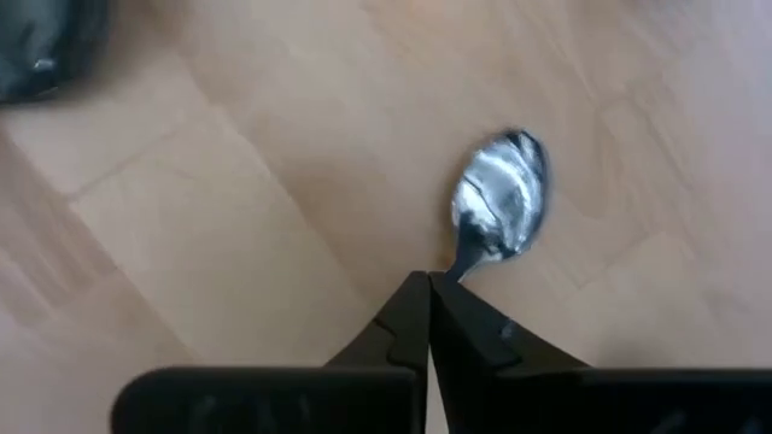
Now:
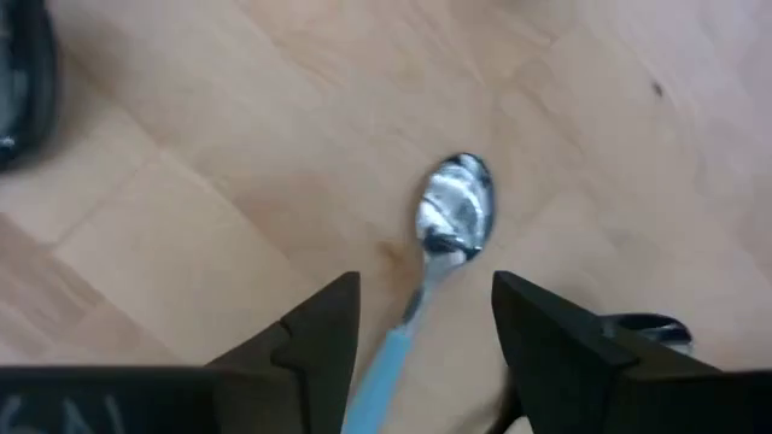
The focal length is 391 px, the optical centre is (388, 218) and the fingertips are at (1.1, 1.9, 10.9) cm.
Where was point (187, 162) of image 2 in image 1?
[239, 126]
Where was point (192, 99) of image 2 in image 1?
[258, 55]
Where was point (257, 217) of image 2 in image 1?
[304, 199]
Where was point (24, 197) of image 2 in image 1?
[49, 134]
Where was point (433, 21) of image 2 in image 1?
[548, 17]
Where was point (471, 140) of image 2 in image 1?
[562, 153]
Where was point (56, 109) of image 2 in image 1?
[103, 35]
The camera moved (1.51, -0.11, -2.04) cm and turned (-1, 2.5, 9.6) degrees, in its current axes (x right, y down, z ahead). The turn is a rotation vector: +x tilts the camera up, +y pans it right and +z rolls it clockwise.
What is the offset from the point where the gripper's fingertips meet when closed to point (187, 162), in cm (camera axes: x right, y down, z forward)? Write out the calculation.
In image 1: (239, 126)
Lens distortion: small, but the parallax is too slight for a reliable depth
Estimated depth ≈ 12.3 cm
Right of the camera = (x - centre x) · depth / focal length = (187 - 388) · 12.3 / 391 = -6.3 cm
Down from the camera = (y - centre y) · depth / focal length = (162 - 218) · 12.3 / 391 = -1.8 cm
Offset = (right, down, depth) - fingertips = (-6.3, -1.8, 12.3) - (1.1, 1.9, 10.9) = (-7.4, -3.7, 1.4) cm
Between the fingers? no
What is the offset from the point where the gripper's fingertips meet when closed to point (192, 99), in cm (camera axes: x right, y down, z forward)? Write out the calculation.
In image 1: (258, 55)
Lens distortion: small
With the camera's turn undone = (258, 55) rotated by (1, -2.5, -9.6) degrees = (211, 70)
Shift in y = 70 - 99 = -29 px
Pixels from centre = 70 - 218 = -148 px
Depth = (focal length · move down - pixels from centre · move ahead) / shift = (391 · (-0.11) - (-148) · (-2.04)) / (-29) = (-43.01 - 301.92) / (-29) = -344.93 / (-29) = 11.9 cm
Right of the camera = (x - centre x) · depth / focal length = (192 - 388) · 11.9 / 391 = -6.0 cm
Down from the camera = (y - centre y) · depth / focal length = (99 - 218) · 11.9 / 391 = -3.6 cm
Offset = (right, down, depth) - fingertips = (-6.0, -3.6, 11.9) - (1.1, 1.9, 10.9) = (-7.1, -5.5, 1.0) cm
Between the fingers? no
